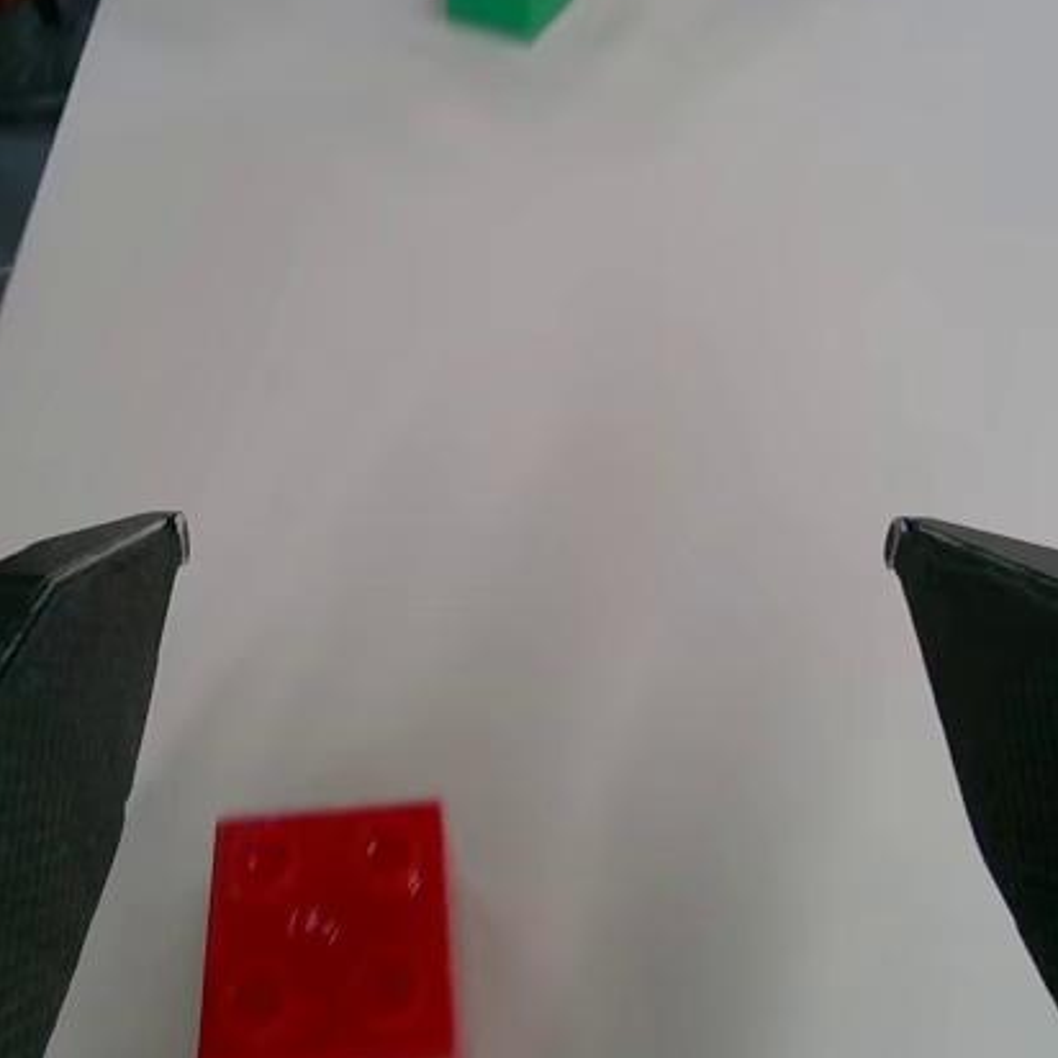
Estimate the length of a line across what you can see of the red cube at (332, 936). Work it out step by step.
Real size ≈ 3.0 cm
Edges: (209, 936), (448, 936)
Size in the image = 448 − 209 = 239 px
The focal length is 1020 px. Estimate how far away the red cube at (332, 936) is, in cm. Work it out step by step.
Distance from the camera = focal length × real size / size in the image = 1020 × 3.0 / 239 = 12.8 cm
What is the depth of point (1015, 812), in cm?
7.9
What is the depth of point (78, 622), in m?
0.077
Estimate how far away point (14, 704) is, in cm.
6.5
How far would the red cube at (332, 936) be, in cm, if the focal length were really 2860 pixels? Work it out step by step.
Distance from the camera = focal length × real size / size in the image = 2860 × 3.0 / 239 = 35.9 cm
